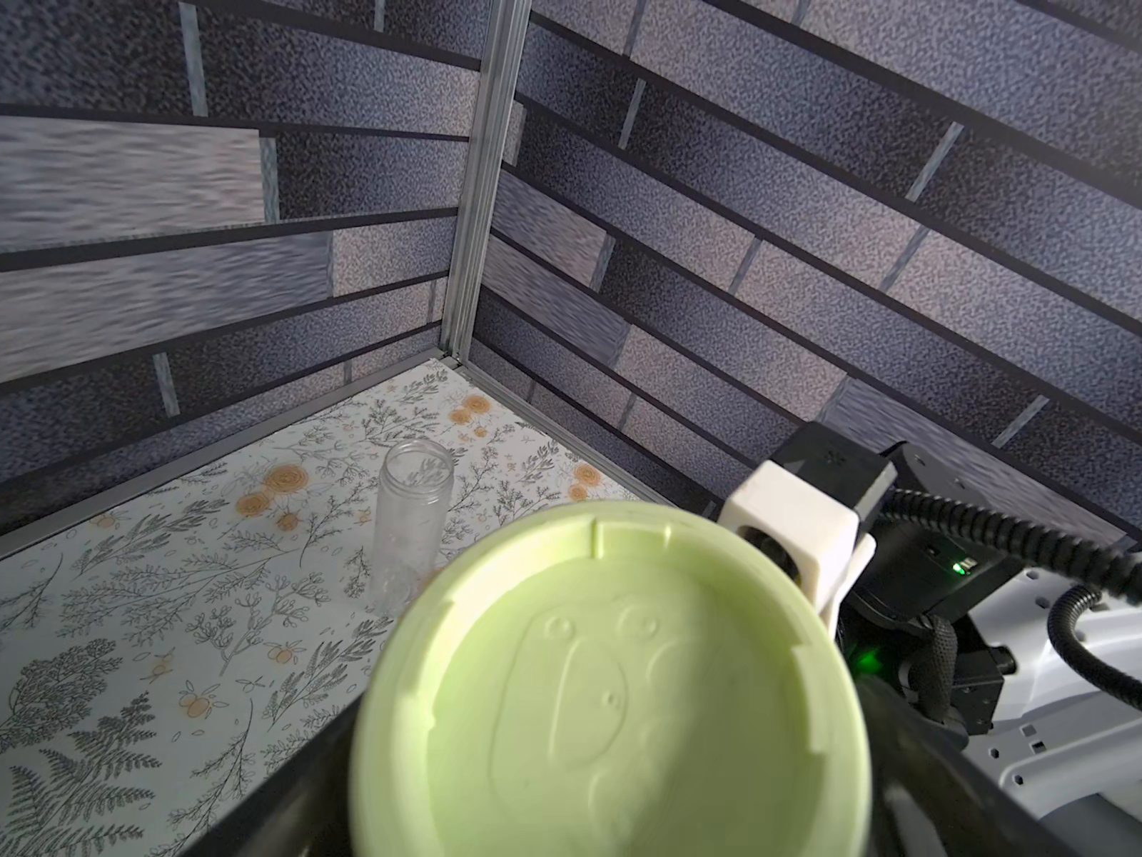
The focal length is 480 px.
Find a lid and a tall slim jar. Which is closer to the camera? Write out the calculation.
Lid: at (614, 691), depth ≈ 7.9 cm
Tall slim jar: at (412, 518), depth ≈ 38.3 cm
Compare the depths: 7.9 < 38.3
Answer: lid
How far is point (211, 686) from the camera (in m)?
0.373
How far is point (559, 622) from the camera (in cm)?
8.6
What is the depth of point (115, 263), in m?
0.393
